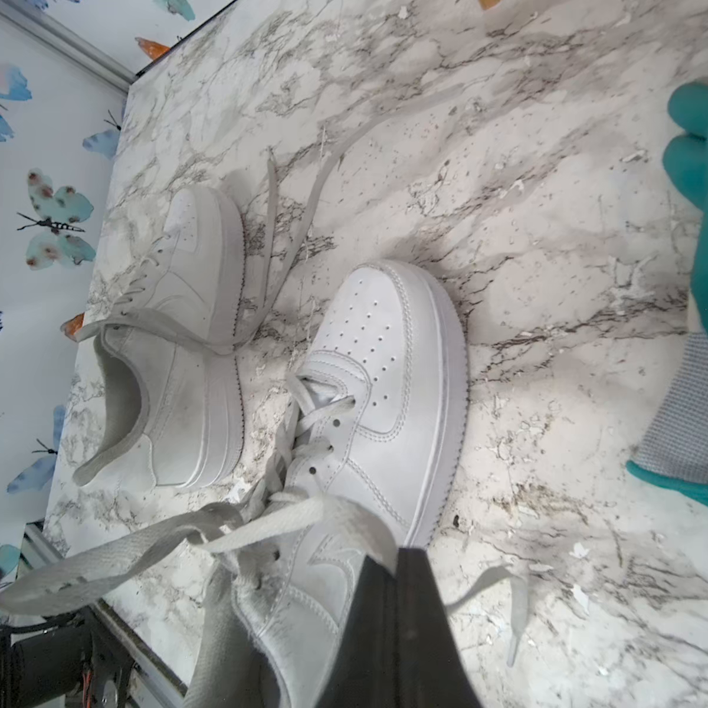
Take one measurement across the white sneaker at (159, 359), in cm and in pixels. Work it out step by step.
Actual size ≈ 19.7 cm
Edge pixels: (157, 484), (161, 237)
Size in pixels = sqrt((161 - 157)^2 + (484 - 237)^2) = 247 px
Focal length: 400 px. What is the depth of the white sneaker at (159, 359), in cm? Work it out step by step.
Depth = focal length * actual size / size in pixels = 400 * 19.7 / 247 = 31.9 cm
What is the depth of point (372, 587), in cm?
7.9
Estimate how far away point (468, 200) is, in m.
0.263
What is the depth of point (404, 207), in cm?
29.3
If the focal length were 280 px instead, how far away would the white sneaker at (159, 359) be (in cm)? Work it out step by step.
Depth = focal length * actual size / size in pixels = 280 * 19.7 / 247 = 22.3 cm
